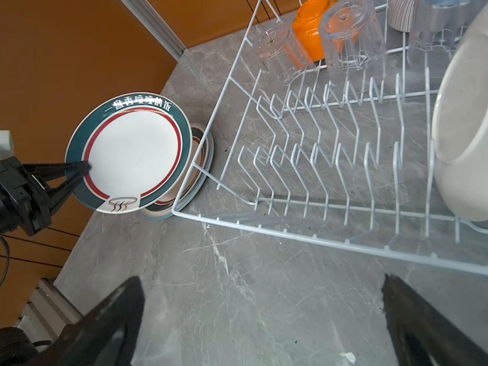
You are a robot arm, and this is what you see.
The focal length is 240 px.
Carrying the plate located at [132, 138] to the orange bowl located at [310, 14] means a horizontal move to the right in the frame.
Vertical direction in the photo, the orange bowl located at [310, 14] to the plate located at [132, 138]: down.
